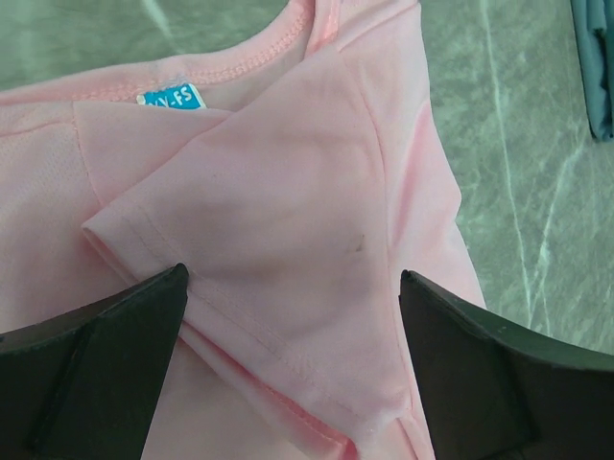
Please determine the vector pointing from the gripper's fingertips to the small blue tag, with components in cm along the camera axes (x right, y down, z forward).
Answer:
(-4.3, -7.3, 0.1)
